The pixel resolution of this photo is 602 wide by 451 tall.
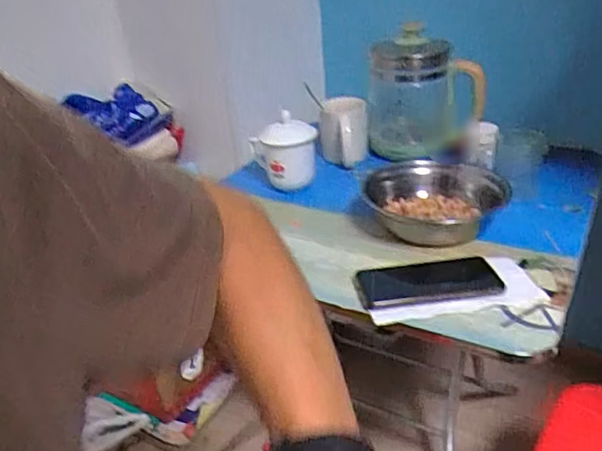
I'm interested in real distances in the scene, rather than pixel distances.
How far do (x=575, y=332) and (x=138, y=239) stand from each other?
99.6cm

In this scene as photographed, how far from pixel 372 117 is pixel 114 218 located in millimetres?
844

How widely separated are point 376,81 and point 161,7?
53.3 cm

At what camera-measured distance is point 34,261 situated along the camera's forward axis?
0.220 metres

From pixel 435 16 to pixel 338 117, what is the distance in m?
0.214

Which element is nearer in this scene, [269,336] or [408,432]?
[269,336]

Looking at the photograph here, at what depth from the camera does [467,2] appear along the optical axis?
2.325ft

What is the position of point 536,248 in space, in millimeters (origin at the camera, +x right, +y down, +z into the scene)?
(305, 29, 723)

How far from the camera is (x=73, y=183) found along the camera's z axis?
0.755 ft

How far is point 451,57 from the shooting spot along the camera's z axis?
89.9 cm

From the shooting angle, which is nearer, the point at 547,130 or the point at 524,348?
the point at 524,348

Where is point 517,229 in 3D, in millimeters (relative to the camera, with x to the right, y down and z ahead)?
(286, 5, 738)

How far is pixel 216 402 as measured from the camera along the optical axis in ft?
3.679

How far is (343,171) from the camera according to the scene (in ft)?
3.136

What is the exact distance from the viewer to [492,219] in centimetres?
73.6

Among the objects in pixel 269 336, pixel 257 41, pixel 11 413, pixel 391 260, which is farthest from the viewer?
pixel 257 41

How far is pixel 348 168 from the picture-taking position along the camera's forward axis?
37.63 inches

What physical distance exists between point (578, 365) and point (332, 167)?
611 millimetres

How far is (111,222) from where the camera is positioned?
9.97 inches

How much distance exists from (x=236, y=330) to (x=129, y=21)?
3.536 ft

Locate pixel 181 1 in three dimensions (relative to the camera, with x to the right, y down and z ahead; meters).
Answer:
(-0.250, -0.470, 1.171)

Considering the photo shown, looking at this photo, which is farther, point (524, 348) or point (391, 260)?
point (391, 260)

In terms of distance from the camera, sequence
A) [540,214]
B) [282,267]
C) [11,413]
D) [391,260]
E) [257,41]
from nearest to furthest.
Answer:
[11,413] < [282,267] < [391,260] < [540,214] < [257,41]
